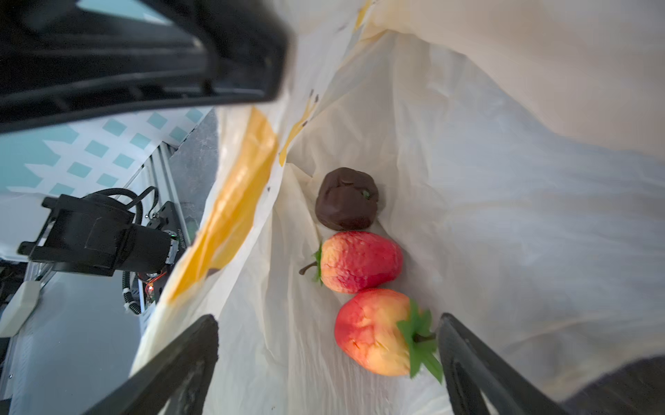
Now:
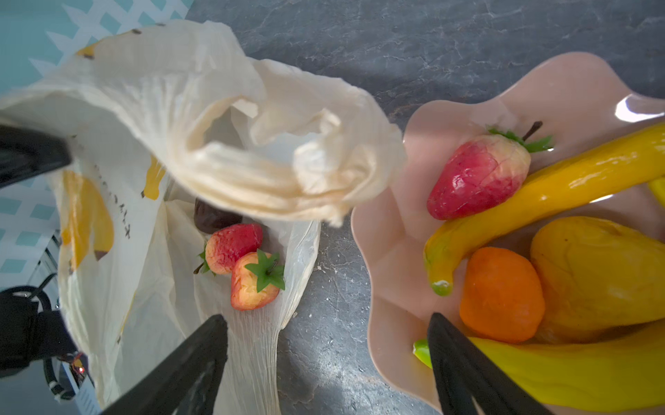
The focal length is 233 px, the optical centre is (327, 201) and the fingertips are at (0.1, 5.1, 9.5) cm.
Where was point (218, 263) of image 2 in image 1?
[338, 279]
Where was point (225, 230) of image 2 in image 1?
[355, 237]
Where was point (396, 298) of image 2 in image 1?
out of view
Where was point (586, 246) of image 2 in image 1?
out of view
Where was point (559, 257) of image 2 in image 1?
out of view
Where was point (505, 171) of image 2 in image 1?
out of view
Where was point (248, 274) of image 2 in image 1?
[390, 330]
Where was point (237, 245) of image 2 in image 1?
[370, 267]
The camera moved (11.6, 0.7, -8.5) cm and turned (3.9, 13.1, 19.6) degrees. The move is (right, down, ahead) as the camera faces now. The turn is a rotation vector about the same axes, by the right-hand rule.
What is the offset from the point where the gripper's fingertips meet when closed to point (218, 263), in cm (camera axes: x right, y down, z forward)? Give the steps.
In image 1: (338, 279)
Lens distortion: small
With the camera's turn undone = (338, 279) rotated by (-3.9, -13.1, -19.6) degrees = (314, 298)
Parallax in x = 314 - 218 = 96 px
Pixels from centre = 314 - 327 = -13 px
Depth = (focal length * move right - pixels from centre * move ahead) / parallax = (233 * 11.6 - (-13) * (-8.5)) / 96 = (2702.8 - 110.5) / 96 = 2592.3 / 96 = 27.0 cm
Right of the camera: about -12.6 cm
Down from the camera: about 6.6 cm
Offset = (right, down, depth) - fingertips = (-12.6, 6.6, 27.0) - (0.1, 5.1, 9.5) = (-12.7, 1.5, 17.5) cm
Would closing now pinch that exact spot? no
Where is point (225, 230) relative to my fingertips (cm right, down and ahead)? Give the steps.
In image 1: (355, 237)
Lens distortion: small
With the camera's turn undone = (355, 237) rotated by (-3.9, -13.1, -19.6) degrees = (316, 250)
Parallax in x = 316 - 225 = 91 px
Pixels from centre = 316 - 327 = -11 px
Depth = (focal length * move right - pixels from centre * move ahead) / parallax = (233 * 11.6 - (-11) * (-8.5)) / 91 = (2702.8 - 93.5) / 91 = 2609.3 / 91 = 28.7 cm
Right of the camera: about -12.6 cm
Down from the camera: about 3.4 cm
Offset = (right, down, depth) - fingertips = (-12.6, 3.4, 28.7) - (0.1, 5.1, 9.5) = (-12.7, -1.7, 19.2) cm
Would closing now pinch that exact spot? no
